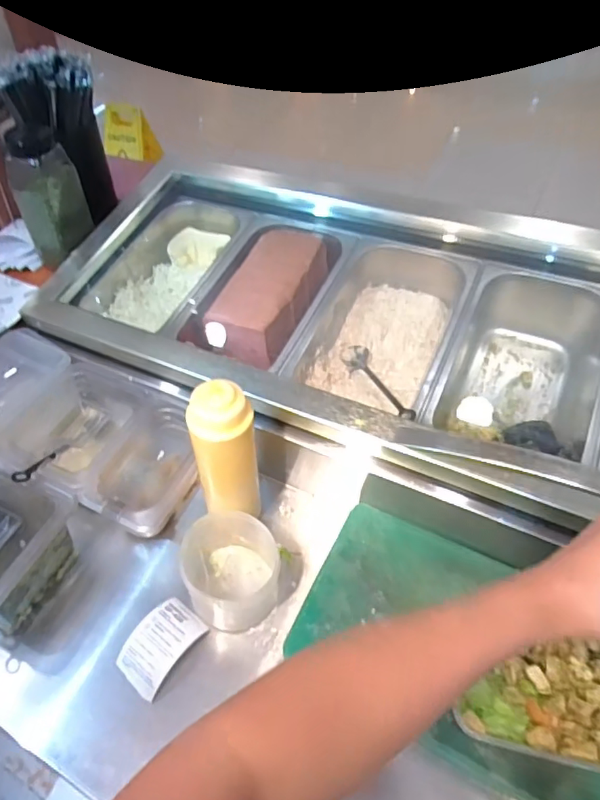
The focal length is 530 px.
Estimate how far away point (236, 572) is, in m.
0.55
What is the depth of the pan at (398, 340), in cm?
72.4
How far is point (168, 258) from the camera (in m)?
0.81
